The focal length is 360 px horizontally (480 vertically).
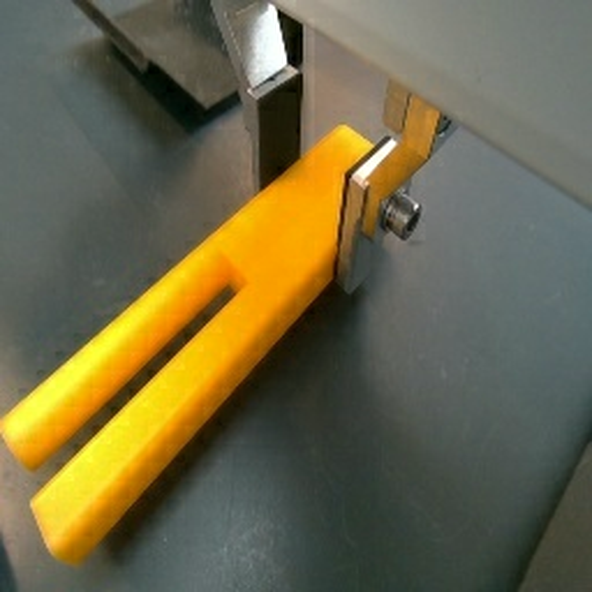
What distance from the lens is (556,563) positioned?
0.315 ft

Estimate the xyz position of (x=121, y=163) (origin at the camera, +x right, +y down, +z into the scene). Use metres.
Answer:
(-0.090, -0.055, 0.194)

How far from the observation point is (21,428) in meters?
0.100

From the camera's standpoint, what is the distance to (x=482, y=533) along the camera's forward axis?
0.362 feet

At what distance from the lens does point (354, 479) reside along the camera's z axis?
11.8cm

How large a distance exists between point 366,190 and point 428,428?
0.067 metres

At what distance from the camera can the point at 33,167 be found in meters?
0.193

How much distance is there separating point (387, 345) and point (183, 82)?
16.9 centimetres

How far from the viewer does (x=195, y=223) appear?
0.172 metres

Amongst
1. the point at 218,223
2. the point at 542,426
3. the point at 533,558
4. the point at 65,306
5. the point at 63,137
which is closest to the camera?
the point at 533,558

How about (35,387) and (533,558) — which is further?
(35,387)

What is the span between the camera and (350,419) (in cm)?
12.8

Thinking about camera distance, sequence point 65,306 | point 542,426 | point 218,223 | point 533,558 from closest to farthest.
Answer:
point 533,558
point 542,426
point 65,306
point 218,223

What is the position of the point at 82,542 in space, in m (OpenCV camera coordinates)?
(-0.053, 0.047, 0.091)

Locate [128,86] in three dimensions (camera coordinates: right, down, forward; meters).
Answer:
(-0.103, -0.101, 0.229)

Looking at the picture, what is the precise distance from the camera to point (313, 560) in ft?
0.353

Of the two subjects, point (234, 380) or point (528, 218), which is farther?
point (528, 218)

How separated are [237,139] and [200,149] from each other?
0.021 m

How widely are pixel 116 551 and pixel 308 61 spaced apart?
0.231m

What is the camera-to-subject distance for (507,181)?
186mm

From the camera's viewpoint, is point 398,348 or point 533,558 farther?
point 398,348
